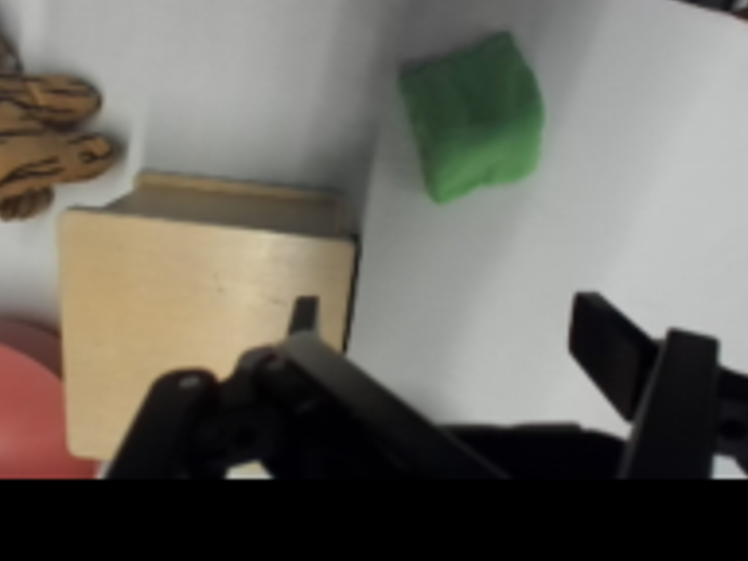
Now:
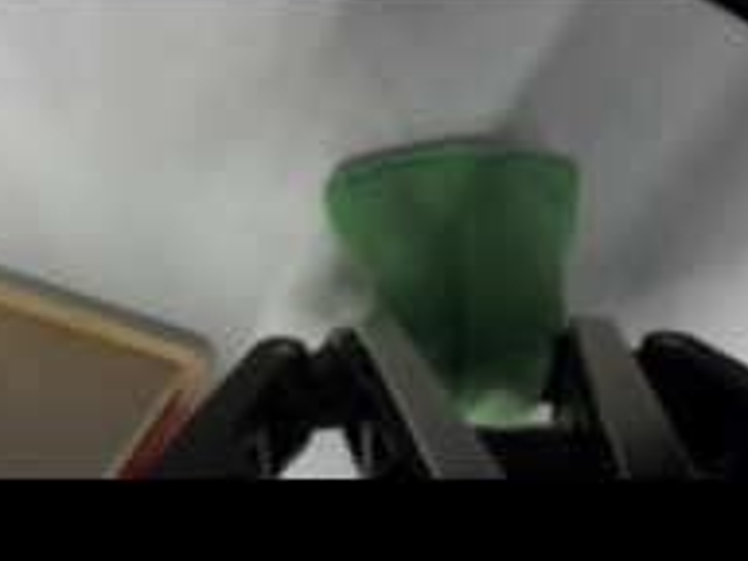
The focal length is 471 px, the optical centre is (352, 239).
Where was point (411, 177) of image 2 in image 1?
[433, 71]
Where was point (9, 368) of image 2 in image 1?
[267, 205]
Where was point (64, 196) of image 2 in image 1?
[259, 128]
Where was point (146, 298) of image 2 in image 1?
[308, 173]
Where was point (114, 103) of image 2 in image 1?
[279, 73]
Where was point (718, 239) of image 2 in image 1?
[581, 72]
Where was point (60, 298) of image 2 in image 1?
[265, 183]
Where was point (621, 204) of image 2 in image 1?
[531, 66]
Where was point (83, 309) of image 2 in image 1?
[279, 186]
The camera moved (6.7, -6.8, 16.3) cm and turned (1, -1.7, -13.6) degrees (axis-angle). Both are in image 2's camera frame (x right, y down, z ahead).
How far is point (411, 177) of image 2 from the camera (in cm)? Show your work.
Same point in image 1: (433, 71)
Lens distortion: small
With the camera's turn undone = (433, 71) rotated by (-1, 1.7, 13.6) degrees = (483, 104)
Disparity in y = 104 − 177 = -73 px
Pixels from centre = 104 − 239 = -135 px
Depth = (focal length × move down − pixels from centre × move ahead) ÷ disparity = (471 × (-6.8) − (-135) × 16.3) ÷ (-73) = (-3202.8 − (-2200.5)) ÷ (-73) = -1002.3 ÷ (-73) = 13.7 cm
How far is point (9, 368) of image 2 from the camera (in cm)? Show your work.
Same point in image 1: (267, 205)
Lens distortion: small
With the camera's turn undone = (267, 205) rotated by (-1, 1.7, 13.6) degrees = (291, 196)
Disparity in x = 291 − 9 = 282 px
Pixels from centre = 291 − 352 = -61 px
Depth = (focal length × move right − pixels from centre × move ahead) ÷ disparity = (471 × 6.7 − (-61) × 16.3) ÷ 282 = (3155.7 − (-994.3)) ÷ 282 = 4150 ÷ 282 = 14.7 cm
